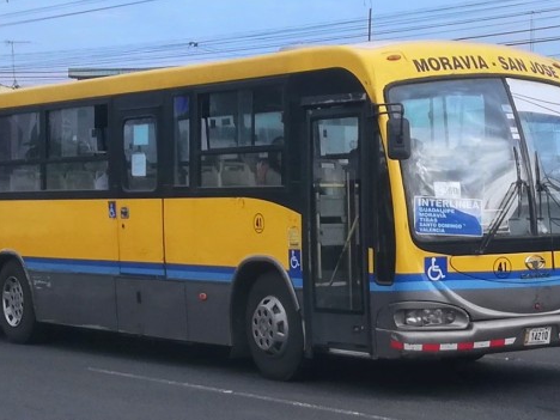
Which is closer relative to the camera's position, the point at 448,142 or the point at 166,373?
the point at 448,142

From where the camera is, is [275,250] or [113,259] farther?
[113,259]

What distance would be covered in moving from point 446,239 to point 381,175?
79cm

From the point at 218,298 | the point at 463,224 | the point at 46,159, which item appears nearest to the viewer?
the point at 463,224

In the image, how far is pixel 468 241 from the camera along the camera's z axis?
1044 cm

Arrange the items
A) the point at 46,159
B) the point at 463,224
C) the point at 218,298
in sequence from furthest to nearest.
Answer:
the point at 46,159 > the point at 218,298 > the point at 463,224

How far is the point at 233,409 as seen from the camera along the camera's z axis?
10.4 m

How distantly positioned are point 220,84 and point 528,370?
4270mm

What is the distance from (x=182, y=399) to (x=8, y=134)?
617cm

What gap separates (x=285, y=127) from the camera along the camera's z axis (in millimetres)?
11581

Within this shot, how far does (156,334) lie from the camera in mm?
13371

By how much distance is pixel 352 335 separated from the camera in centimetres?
1088

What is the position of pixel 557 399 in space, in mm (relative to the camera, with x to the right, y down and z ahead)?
(2400, 1638, 10539)

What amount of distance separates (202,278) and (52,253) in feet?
10.4

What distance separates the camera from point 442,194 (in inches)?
412

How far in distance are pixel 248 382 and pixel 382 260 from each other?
232 centimetres

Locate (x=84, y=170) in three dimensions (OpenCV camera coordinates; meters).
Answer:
(-2.34, -0.47, 14.47)

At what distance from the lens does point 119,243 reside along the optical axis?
45.4 feet

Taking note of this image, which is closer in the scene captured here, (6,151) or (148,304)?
(148,304)

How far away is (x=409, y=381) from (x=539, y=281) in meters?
1.82

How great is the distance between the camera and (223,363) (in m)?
13.6

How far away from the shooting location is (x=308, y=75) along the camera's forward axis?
37.2 ft

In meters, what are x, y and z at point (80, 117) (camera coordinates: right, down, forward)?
(-2.40, -1.11, 14.55)
